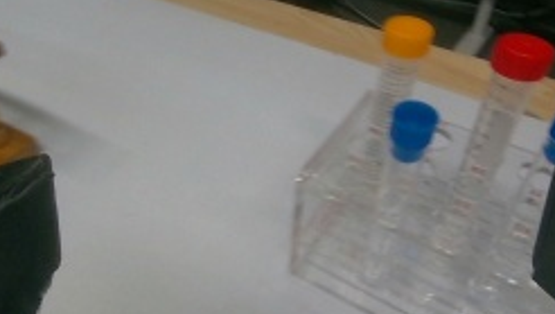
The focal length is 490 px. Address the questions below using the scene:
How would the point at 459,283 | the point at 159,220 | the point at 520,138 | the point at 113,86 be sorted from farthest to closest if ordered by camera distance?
the point at 113,86 > the point at 520,138 > the point at 159,220 > the point at 459,283

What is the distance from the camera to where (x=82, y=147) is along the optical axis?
328mm

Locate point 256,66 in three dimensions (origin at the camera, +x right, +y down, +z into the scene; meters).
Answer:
(-0.019, -0.076, 0.410)

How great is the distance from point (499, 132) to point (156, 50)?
0.987 feet

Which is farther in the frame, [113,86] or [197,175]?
[113,86]

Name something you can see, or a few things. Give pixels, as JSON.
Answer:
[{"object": "blue-capped tube", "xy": [411, 172]}]

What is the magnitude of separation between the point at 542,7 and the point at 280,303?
1.951 m

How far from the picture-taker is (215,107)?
0.367 m

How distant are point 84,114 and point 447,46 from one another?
4.983 ft

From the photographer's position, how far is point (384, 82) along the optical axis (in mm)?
231

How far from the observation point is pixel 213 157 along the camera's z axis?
327 millimetres

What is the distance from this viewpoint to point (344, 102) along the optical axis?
37.7cm

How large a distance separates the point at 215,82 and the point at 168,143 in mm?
79

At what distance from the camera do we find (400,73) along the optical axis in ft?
0.732

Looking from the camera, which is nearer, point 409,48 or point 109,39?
point 409,48

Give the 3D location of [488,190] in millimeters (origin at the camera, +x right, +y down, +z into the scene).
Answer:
(90, 14, 218)

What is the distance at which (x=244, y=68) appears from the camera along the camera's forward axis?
0.406m

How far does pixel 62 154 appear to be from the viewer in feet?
1.057
